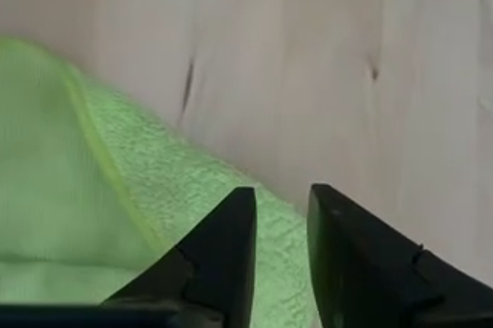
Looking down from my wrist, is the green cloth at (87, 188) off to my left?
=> Yes
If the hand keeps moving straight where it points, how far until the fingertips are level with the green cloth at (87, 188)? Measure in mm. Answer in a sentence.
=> For the fingertips to be even with the green cloth at (87, 188), the arm must advance 105 millimeters.
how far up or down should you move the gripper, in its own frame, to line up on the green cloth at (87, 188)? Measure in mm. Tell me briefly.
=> Move 49 millimeters down.
